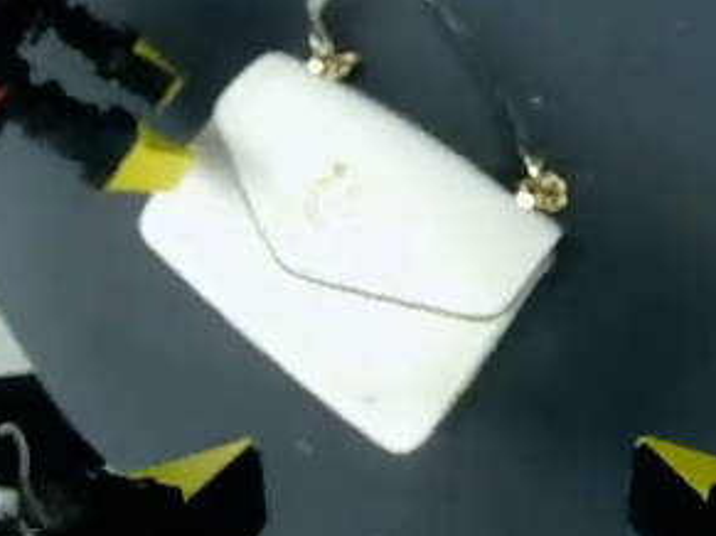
[request] What's the distance from my viewpoint to pixel (503, 242)?
[A] 22.4 cm [B] 34.6 cm [C] 14.5 cm [D] 53.4 cm
[reply] A
[request] Tell me which of pixel (402, 8) and pixel (658, 411) sits nearer to the lens.
[A] pixel (402, 8) [B] pixel (658, 411)
[reply] B
[request] camera to pixel (444, 406) distance pls
[A] 36.2 cm [B] 22.8 cm [C] 57.4 cm
[reply] B
